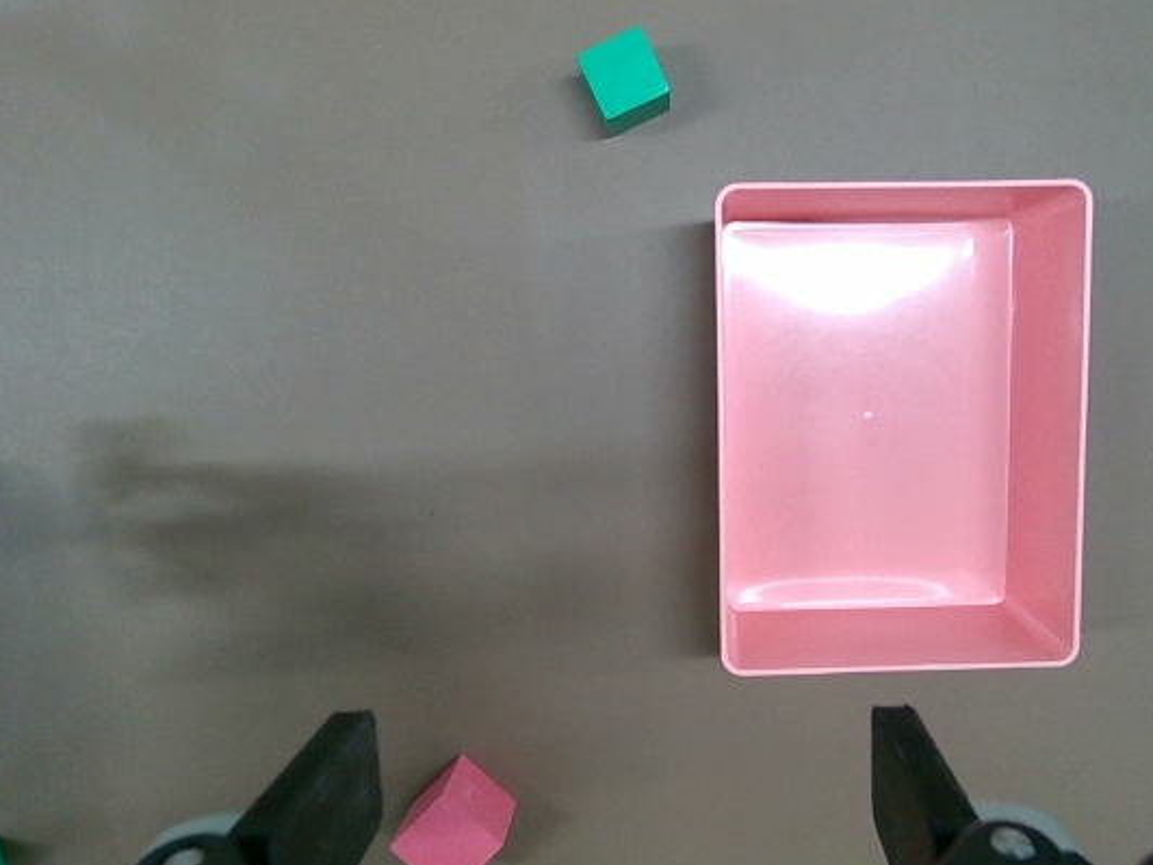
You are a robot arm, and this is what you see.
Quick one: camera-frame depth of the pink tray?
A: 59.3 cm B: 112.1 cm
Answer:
A
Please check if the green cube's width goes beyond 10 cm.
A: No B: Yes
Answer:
A
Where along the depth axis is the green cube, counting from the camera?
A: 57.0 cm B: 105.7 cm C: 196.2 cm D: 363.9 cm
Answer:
A
